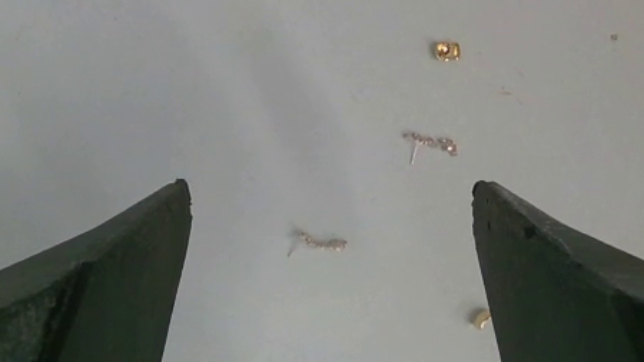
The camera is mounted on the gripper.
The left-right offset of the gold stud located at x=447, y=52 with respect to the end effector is 59 millimetres to the right.
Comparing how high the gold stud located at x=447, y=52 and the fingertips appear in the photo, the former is higher.
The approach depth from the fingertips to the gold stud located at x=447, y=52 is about 130 millimetres.
